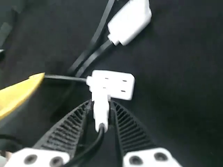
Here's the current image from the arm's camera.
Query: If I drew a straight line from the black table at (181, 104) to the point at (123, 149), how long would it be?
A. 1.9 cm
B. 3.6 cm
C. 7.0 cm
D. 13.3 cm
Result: D. 13.3 cm
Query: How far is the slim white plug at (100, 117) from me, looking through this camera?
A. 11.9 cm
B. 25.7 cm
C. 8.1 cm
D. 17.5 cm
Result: A. 11.9 cm
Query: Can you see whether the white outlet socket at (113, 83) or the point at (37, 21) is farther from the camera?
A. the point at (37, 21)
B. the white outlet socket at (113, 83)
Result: A. the point at (37, 21)
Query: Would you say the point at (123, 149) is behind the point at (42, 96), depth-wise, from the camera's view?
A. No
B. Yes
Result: A. No
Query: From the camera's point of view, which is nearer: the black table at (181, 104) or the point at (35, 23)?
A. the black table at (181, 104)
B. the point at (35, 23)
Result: A. the black table at (181, 104)
